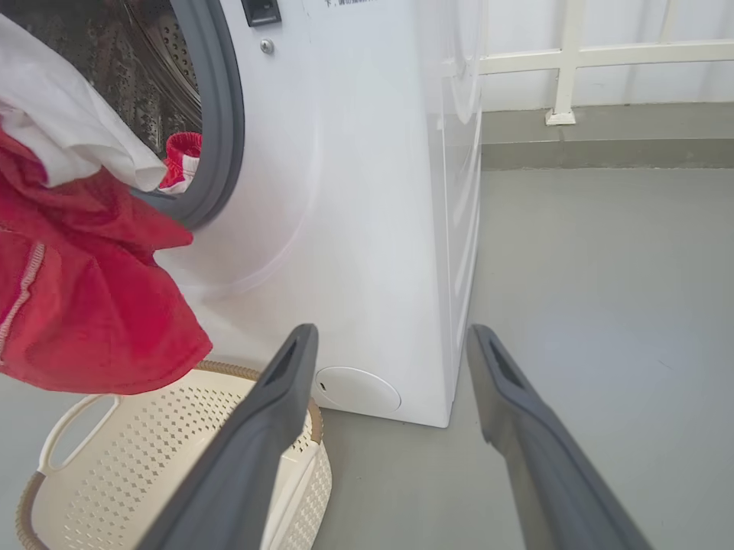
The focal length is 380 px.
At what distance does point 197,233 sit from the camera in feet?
1.151

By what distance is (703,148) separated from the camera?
0.737m

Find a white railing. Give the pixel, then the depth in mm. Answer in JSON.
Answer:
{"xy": [656, 53], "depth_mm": 731}

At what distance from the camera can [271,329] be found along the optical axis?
1.254 ft

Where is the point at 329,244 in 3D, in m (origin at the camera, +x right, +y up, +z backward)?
(-0.029, 0.023, -0.281)

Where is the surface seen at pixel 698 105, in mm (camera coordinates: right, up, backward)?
(779, 399, -826)

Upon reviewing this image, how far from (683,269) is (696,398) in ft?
0.798

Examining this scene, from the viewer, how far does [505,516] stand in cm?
37.0

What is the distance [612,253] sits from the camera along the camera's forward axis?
24.45 inches

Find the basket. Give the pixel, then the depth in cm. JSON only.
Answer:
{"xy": [143, 459], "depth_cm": 45.4}

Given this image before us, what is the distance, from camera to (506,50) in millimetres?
807

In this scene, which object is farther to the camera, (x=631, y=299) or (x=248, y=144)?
(x=631, y=299)

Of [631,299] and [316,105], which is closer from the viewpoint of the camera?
[316,105]

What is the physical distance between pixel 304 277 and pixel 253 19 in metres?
0.182

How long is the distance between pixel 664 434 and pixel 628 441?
4.2 cm

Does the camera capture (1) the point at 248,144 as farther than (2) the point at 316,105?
Yes

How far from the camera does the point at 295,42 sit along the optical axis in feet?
0.679

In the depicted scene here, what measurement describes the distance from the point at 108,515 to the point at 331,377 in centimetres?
29.4

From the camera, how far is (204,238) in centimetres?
35.1
